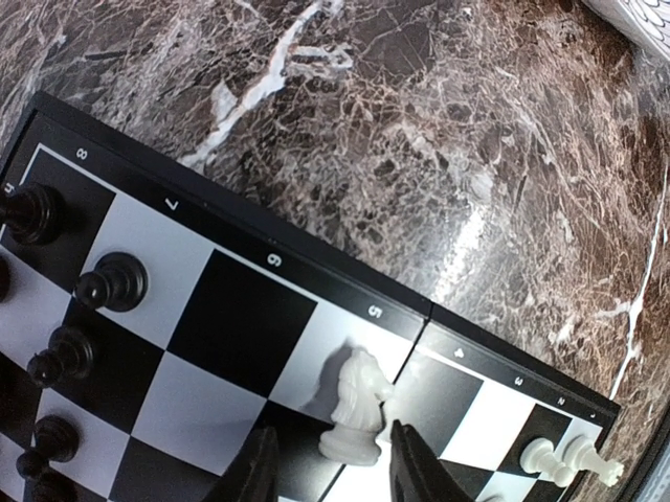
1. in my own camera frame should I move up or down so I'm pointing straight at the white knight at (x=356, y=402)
Up.
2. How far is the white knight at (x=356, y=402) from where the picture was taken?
9cm.
